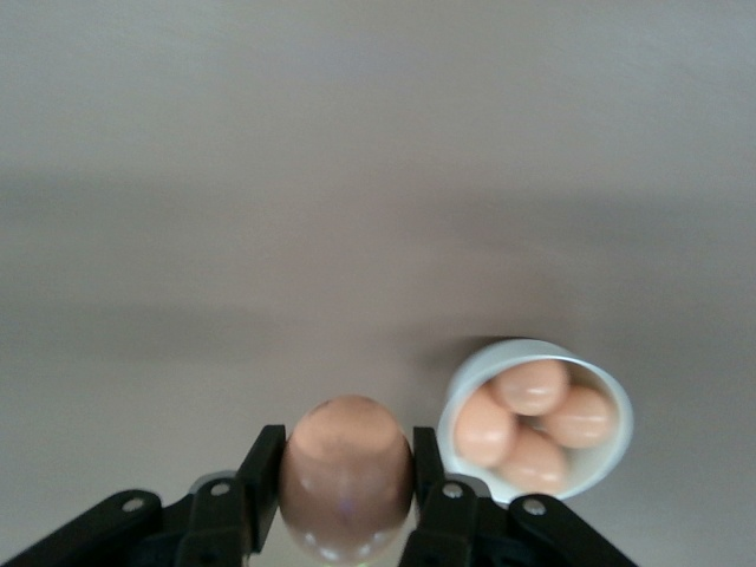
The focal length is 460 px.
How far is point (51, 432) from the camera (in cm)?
35.2
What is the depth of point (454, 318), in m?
0.313
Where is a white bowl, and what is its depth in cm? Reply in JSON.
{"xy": [592, 463], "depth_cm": 30.7}
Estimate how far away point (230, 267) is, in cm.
30.1
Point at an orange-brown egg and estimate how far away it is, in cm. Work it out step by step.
Pixel: (581, 422)
Endpoints: (559, 443), (604, 397)
Span in pixels = √((604 − 559)² + (443 − 397)²) = 64 px
True span ≈ 4.3 cm
Distance = focal length × true span / span in pixels = 460 × 4.3 / 64 = 30.9 cm
